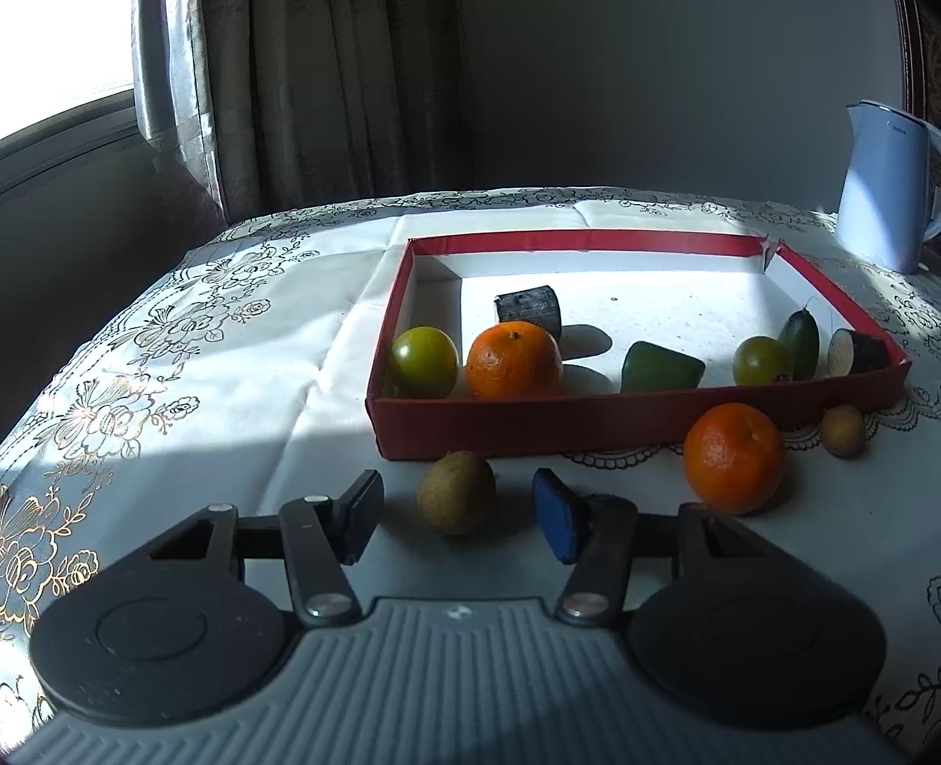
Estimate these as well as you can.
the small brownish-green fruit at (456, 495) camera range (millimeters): 142
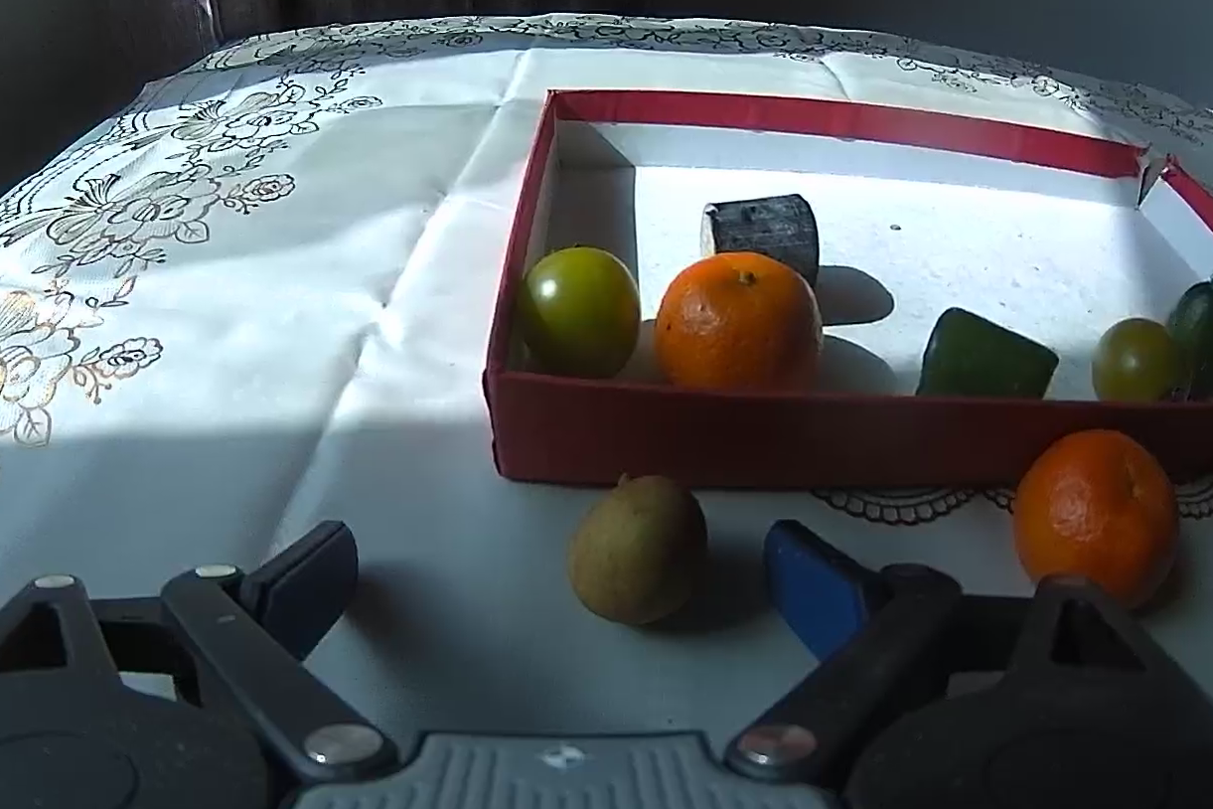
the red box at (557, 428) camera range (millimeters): 164
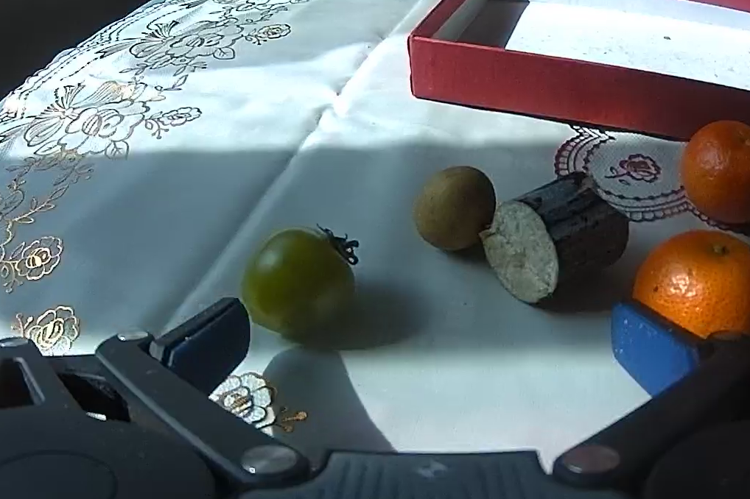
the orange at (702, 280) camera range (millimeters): 137
